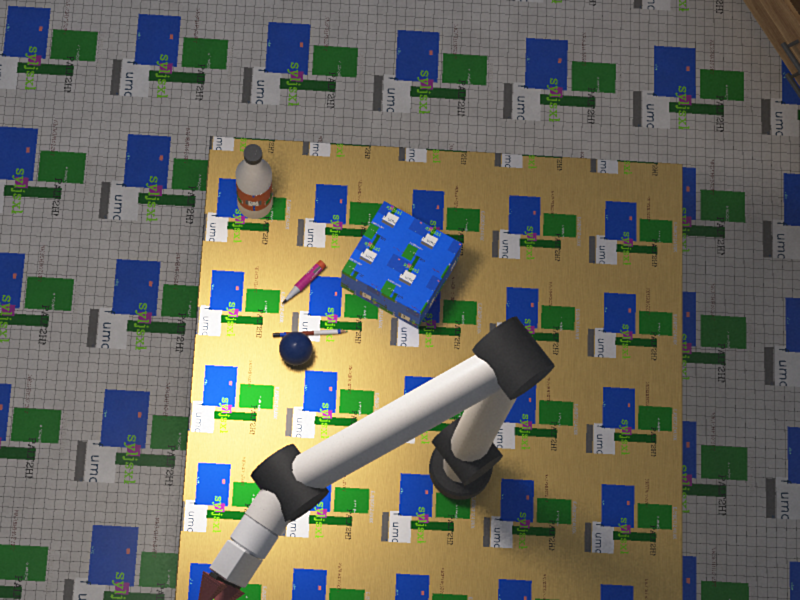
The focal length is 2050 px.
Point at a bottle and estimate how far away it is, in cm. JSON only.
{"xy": [254, 184], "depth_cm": 337.0}
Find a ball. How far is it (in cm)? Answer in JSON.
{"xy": [295, 348], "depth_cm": 339.0}
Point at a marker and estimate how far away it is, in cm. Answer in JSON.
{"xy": [306, 279], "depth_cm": 346.9}
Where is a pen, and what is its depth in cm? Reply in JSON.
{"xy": [312, 332], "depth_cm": 344.9}
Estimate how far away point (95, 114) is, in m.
4.282
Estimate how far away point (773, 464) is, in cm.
413.1
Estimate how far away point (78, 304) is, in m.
4.155
